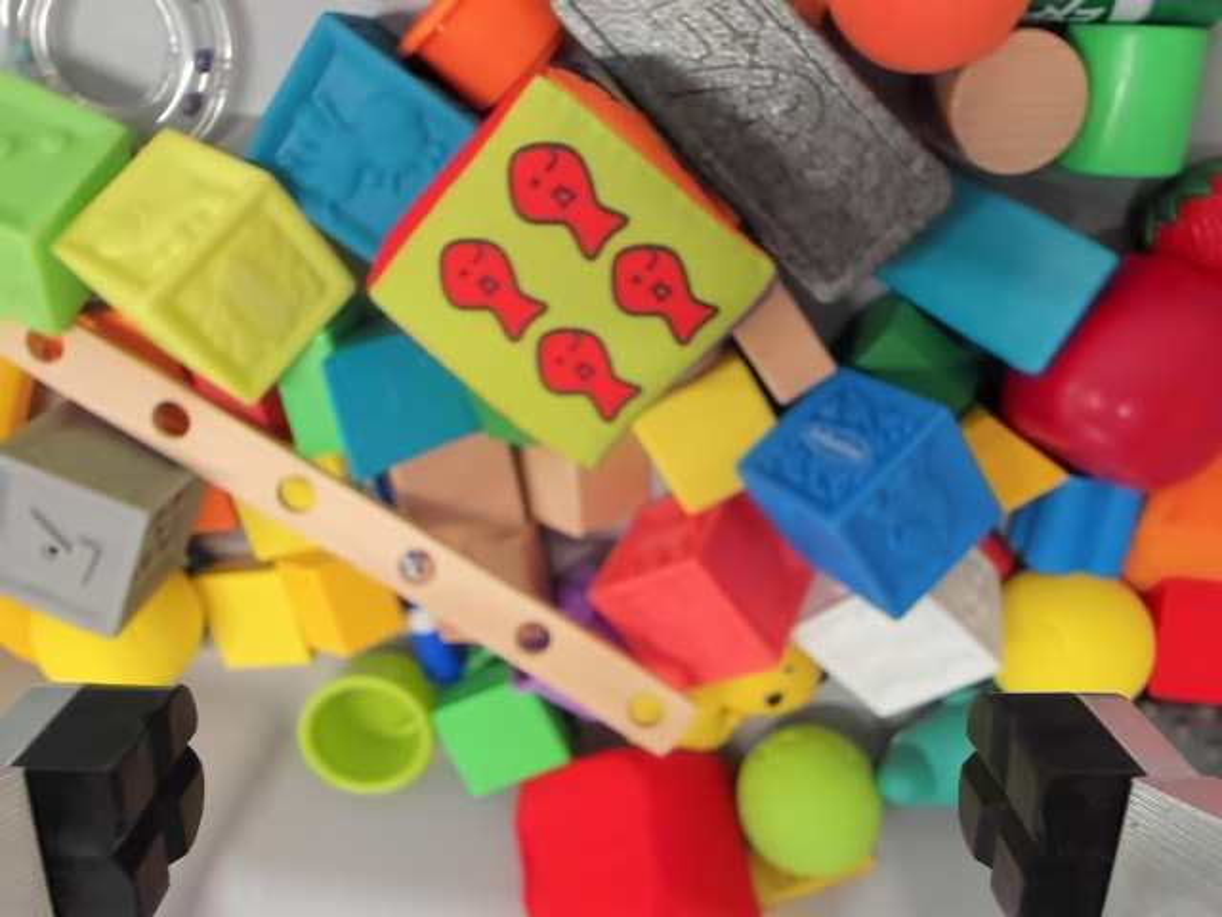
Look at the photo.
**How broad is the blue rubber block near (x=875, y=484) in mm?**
74 millimeters

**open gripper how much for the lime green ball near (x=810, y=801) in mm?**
60 millimeters

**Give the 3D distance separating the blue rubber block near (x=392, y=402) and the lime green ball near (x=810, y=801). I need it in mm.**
234 millimeters

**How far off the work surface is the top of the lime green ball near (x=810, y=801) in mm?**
18 millimeters

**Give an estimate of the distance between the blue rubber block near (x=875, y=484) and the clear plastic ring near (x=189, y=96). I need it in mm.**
268 millimeters

